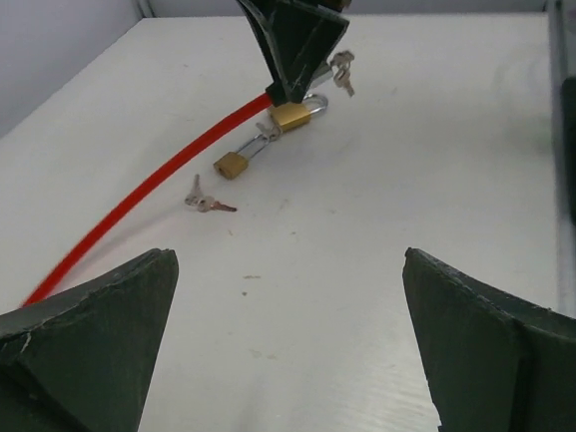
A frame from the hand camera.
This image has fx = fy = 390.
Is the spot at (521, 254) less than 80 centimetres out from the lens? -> Yes.
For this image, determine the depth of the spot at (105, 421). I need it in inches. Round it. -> 4 inches.
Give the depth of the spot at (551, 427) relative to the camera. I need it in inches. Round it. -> 3 inches.
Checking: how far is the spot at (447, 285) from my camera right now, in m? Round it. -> 0.11 metres.
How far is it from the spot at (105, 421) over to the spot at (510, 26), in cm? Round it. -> 62 centimetres.
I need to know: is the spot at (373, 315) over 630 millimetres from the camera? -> No.
